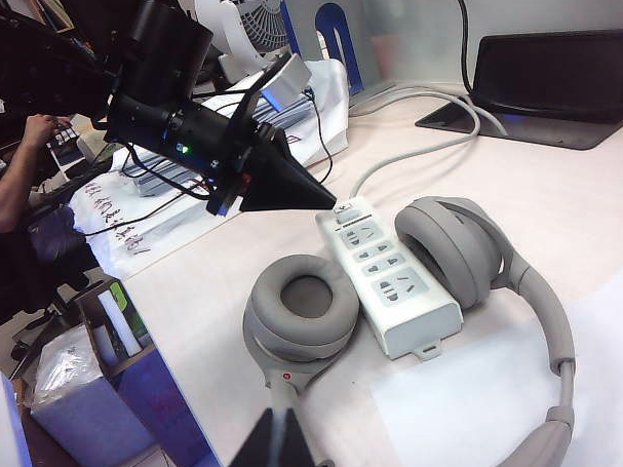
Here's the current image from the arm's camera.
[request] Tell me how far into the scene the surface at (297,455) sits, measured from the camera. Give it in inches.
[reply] 3.2 in
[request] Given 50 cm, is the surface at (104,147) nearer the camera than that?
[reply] no
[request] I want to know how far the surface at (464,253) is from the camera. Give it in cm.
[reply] 29.9 cm
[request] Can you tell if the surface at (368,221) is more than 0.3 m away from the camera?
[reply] yes
